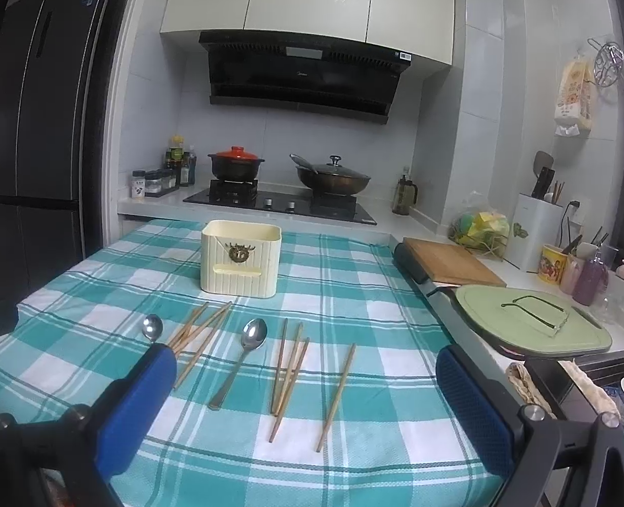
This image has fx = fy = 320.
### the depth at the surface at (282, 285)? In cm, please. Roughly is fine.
about 70 cm

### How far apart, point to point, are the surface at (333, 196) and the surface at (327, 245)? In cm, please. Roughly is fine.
about 34 cm

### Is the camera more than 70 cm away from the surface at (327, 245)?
yes

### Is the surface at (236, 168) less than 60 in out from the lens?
yes

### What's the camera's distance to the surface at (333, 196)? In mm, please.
about 1285 mm

